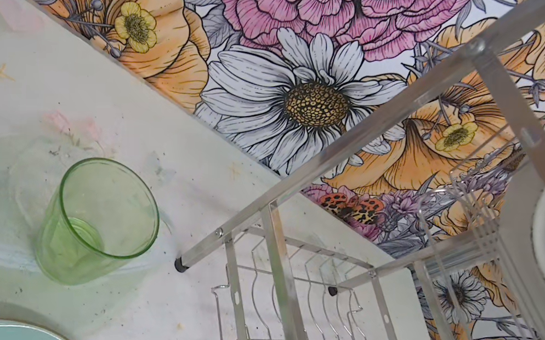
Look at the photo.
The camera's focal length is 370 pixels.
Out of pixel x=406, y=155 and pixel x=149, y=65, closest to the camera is pixel x=149, y=65.
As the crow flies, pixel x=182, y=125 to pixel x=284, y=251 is 29.9 cm.
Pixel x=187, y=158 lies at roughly 51.4 cm from the camera.
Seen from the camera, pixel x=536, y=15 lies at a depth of 23.3 cm.
